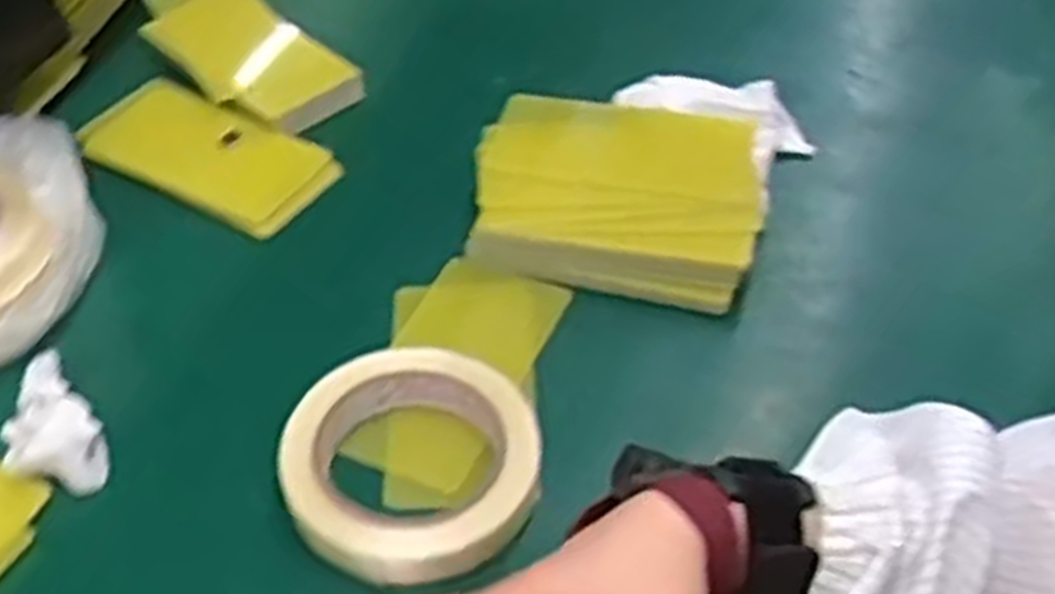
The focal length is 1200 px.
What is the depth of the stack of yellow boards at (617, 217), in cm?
64.8
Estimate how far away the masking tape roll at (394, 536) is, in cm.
53.5
